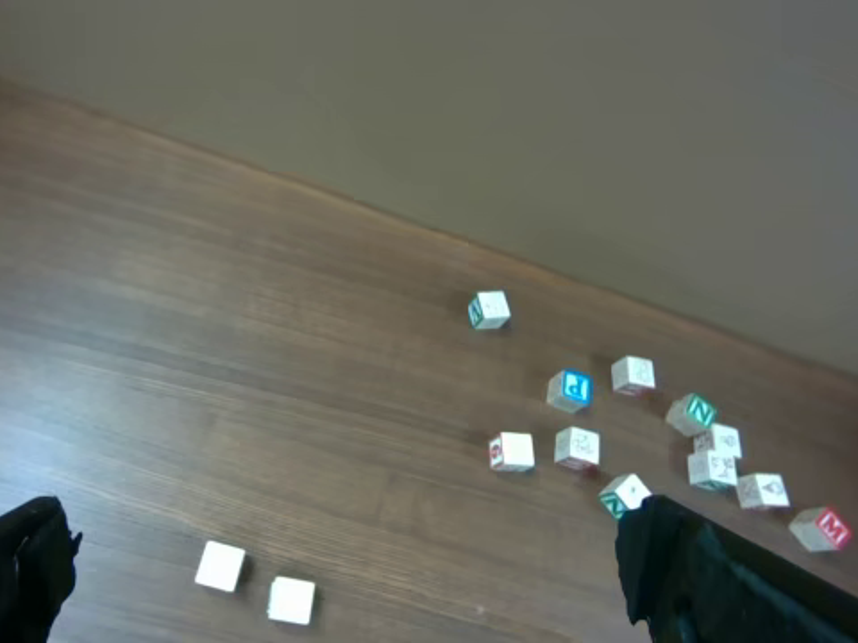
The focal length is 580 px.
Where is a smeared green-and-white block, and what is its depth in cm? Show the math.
Pixel: (626, 492)
Endpoints: (608, 508), (641, 480)
Size in pixels = √((641 − 608)² + (508 − 480)²) = 43 px
Real size ≈ 4.0 cm
Depth = focal length × real size / size in pixels = 580 × 4.0 / 43 = 54.0 cm
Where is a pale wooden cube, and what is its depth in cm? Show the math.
Pixel: (578, 440)
Endpoints: (555, 448), (599, 448)
Size in pixels = 599 − 555 = 44 px
Real size ≈ 4.0 cm
Depth = focal length × real size / size in pixels = 580 × 4.0 / 44 = 52.7 cm
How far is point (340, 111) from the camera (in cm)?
55.5
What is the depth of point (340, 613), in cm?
46.5
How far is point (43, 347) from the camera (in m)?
0.515
